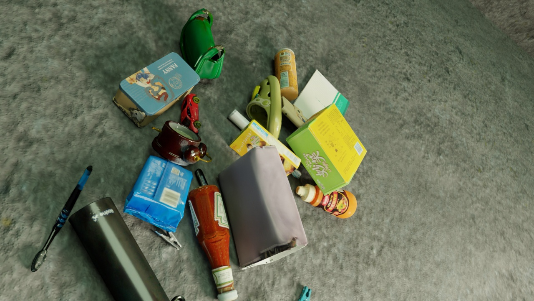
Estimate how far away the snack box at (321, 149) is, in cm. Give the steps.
Opposite edges: (308, 119), (350, 180)
Physical size ~ 17.8 cm
Size in pixels = sqrt((350 - 308)**2 + (180 - 119)**2) = 74 px
Focal length ~ 380 px
Depth = focal length * physical size / size in pixels = 380 * 17.8 / 74 = 91.4 cm
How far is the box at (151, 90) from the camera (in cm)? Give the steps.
Opposite edges: (121, 111), (186, 63)
Physical size ~ 16.5 cm
Size in pixels = sqrt((186 - 121)**2 + (111 - 63)**2) = 81 px
Depth = focal length * physical size / size in pixels = 380 * 16.5 / 81 = 77.4 cm
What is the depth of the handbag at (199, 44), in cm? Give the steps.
Opposite edges: (192, 13), (215, 78)
Physical size ~ 15.5 cm
Size in pixels = sqrt((215 - 192)**2 + (78 - 13)**2) = 69 px
Depth = focal length * physical size / size in pixels = 380 * 15.5 / 69 = 85.4 cm
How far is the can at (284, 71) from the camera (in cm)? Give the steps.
Opposite edges: (284, 48), (288, 100)
Physical size ~ 14.2 cm
Size in pixels = sqrt((288 - 284)**2 + (100 - 48)**2) = 52 px
Depth = focal length * physical size / size in pixels = 380 * 14.2 / 52 = 103.8 cm
